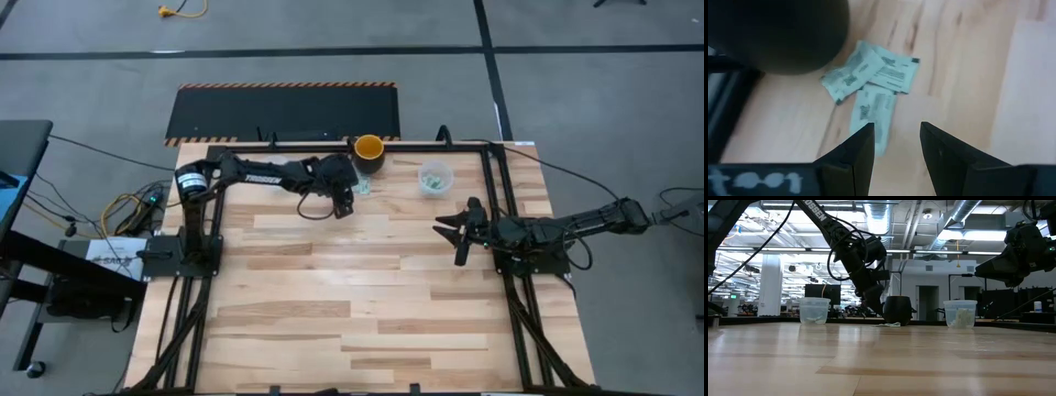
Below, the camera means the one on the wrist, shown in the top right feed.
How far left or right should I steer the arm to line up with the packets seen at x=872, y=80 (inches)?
For the packets seen at x=872, y=80: 0.8 inches to the left.
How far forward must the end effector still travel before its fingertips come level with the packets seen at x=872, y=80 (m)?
Looks like 0.054 meters.
